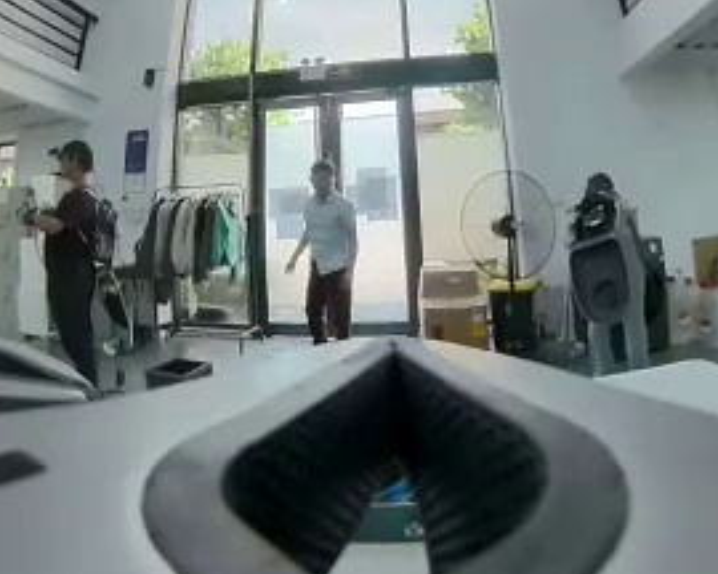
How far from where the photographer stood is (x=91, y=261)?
242.3 cm

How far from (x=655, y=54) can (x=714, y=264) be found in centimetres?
217.6

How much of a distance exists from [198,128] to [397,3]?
2.709m

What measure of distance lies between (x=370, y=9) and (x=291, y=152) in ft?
6.117

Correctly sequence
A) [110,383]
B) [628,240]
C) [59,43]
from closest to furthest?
1. [628,240]
2. [110,383]
3. [59,43]

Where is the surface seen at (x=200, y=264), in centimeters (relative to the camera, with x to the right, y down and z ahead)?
(-147.3, -15.7, 371.6)

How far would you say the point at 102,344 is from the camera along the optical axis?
12.020ft

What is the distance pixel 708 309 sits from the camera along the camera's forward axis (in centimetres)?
266.5

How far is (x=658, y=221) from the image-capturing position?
10.927ft

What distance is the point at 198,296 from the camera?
180.24 inches

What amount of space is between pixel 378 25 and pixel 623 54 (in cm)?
266.2

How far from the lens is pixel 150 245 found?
3823 millimetres

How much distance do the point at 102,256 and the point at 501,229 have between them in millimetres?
2778

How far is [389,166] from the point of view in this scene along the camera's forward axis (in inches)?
152.68

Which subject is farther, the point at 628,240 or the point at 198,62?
the point at 198,62

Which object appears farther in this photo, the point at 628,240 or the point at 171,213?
the point at 171,213

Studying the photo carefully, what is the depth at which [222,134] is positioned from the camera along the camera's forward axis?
4.113m

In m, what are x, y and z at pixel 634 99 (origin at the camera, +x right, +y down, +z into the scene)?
(2.807, -1.704, 3.157)

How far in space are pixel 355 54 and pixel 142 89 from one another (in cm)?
249.9

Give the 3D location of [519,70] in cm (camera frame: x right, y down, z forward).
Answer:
(161.7, -206.8, 333.1)

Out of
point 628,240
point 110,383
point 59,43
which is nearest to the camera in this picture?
point 628,240

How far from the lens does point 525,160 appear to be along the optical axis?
11.426ft

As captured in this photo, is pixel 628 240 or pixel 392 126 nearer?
pixel 628 240
